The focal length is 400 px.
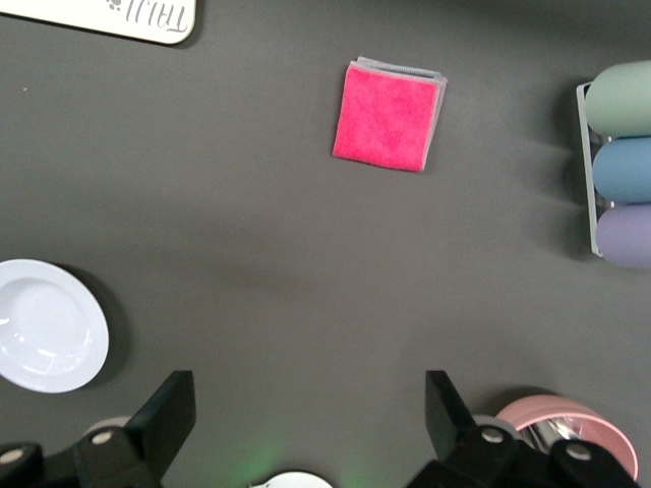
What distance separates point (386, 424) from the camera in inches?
24.87

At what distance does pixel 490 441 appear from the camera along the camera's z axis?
10.2cm

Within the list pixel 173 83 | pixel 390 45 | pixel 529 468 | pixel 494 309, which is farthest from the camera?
pixel 494 309

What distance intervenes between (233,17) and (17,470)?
521 mm

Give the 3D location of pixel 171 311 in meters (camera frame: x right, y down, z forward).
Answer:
(-0.244, 0.103, 0.607)

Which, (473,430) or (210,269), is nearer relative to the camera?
(473,430)

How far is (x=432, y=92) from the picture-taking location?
480mm

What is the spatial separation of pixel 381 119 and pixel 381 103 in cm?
1.9

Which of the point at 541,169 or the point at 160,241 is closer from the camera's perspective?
the point at 541,169

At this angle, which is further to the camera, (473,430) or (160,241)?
(160,241)

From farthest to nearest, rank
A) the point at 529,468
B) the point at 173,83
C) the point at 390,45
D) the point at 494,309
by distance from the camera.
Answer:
1. the point at 494,309
2. the point at 173,83
3. the point at 390,45
4. the point at 529,468

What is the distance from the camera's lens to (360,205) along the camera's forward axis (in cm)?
54.0

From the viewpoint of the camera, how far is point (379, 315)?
582 mm

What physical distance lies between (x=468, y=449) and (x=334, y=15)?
505 mm

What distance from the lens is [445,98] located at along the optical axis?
1.621ft

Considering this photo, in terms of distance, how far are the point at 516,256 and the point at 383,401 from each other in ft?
0.978

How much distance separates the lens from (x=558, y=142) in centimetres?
49.9

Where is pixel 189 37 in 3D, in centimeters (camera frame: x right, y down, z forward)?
(-17.8, -26.5, 49.7)

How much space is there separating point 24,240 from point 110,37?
33.1 centimetres

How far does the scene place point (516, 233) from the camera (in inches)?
21.03

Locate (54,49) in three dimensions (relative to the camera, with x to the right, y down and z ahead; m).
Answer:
(-0.362, -0.258, 0.514)

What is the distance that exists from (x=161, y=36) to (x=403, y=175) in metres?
0.358

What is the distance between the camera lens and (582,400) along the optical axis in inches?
23.42
